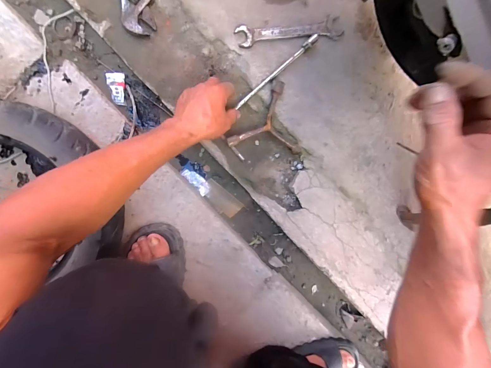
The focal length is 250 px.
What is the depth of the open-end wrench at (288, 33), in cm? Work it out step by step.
Edges: (234, 33), (334, 24)
Real size parallel to the image plane ≈ 19.7 cm
Size in pixels = √((334 - 234)² + (33 - 24)²) = 100 px
Depth = focal length × real size / size in pixels = 250 × 19.7 / 100 = 49.2 cm
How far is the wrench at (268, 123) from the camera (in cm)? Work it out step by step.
Edges: (229, 146), (298, 146)
Real size parallel to the image plane ≈ 13.9 cm
Size in pixels = 298 - 229 = 69 px
Depth = focal length × real size / size in pixels = 250 × 13.9 / 69 = 50.4 cm
